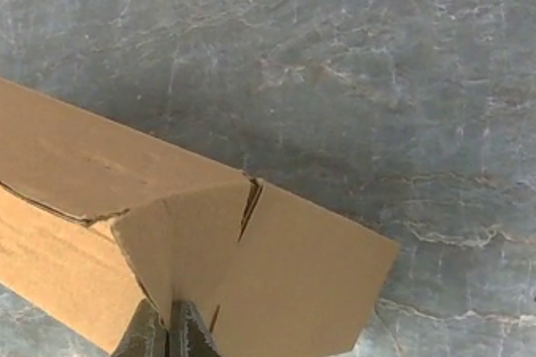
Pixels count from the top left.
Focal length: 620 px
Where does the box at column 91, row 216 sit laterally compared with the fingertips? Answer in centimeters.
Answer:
1.9 centimetres left
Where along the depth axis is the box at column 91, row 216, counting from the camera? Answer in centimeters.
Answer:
15.2 centimetres
